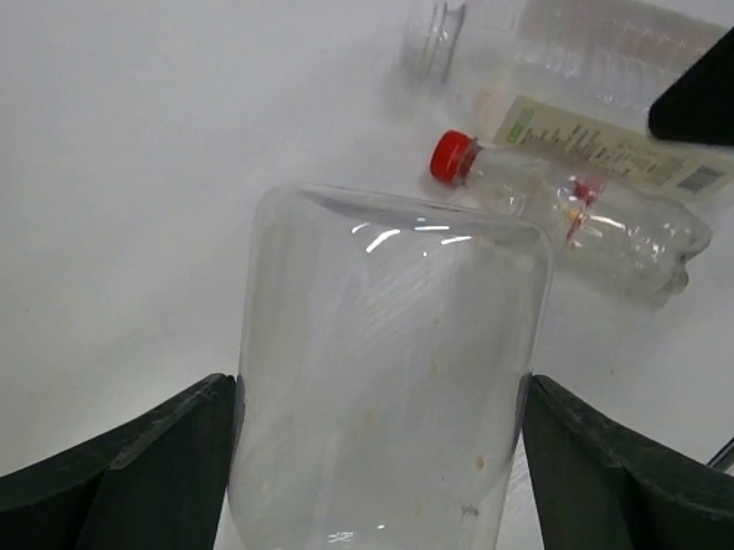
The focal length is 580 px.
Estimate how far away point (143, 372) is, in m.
0.31
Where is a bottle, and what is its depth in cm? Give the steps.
Position in the image: (630, 241)
Edge pixels: (431, 164), (686, 262)
Apparent size = √((686 − 431)² + (262 − 164)²) = 273 px
Actual size ≈ 15.3 cm
Depth = focal length × actual size / apparent size = 580 × 15.3 / 273 = 32.5 cm
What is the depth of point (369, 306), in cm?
15.0
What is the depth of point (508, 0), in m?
0.31
